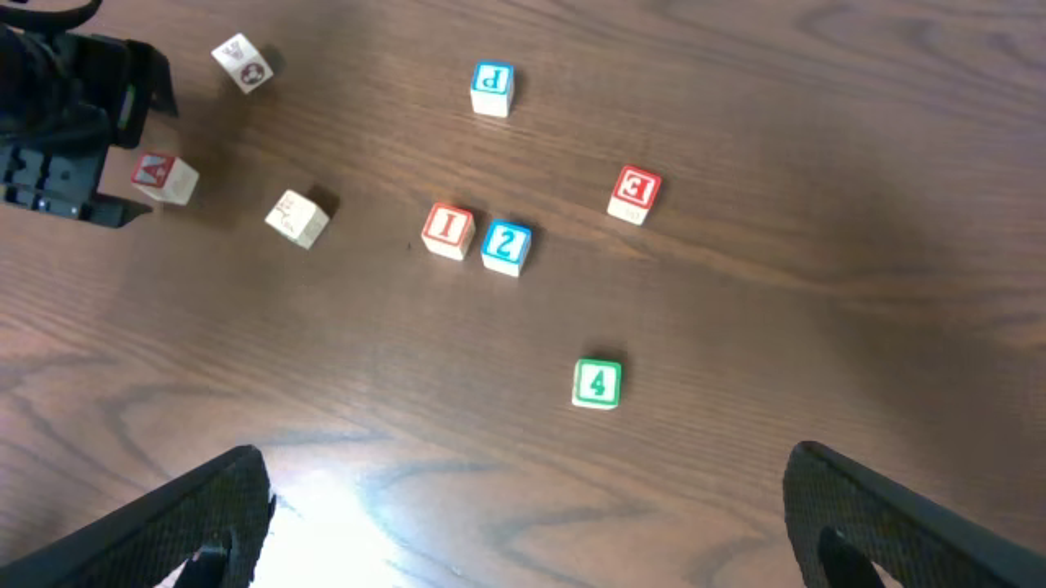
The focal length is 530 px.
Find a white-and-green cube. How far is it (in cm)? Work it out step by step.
Location: (597, 374)
Edges: (595, 407), (599, 360)
Span in the image = sqrt((599 - 595)**2 + (407 - 360)**2) = 47 px
Actual span ~ 3.2 cm
Distance = focal length * actual span / span in the image = 530 * 3.2 / 47 = 36.1 cm
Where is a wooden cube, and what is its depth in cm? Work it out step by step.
Location: (296, 218)
Edges: (285, 236), (311, 201)
Span in the image = sqrt((311 - 285)**2 + (236 - 201)**2) = 44 px
Actual span ~ 3.3 cm
Distance = focal length * actual span / span in the image = 530 * 3.3 / 44 = 39.8 cm
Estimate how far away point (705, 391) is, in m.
0.39
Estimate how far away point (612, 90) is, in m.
0.46
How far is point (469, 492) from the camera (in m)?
0.37
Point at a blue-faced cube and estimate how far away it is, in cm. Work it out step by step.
Location: (507, 245)
Edges: (498, 269), (513, 225)
Span in the image = sqrt((513 - 498)**2 + (269 - 225)**2) = 46 px
Actual span ~ 3.5 cm
Distance = focal length * actual span / span in the image = 530 * 3.5 / 46 = 40.3 cm
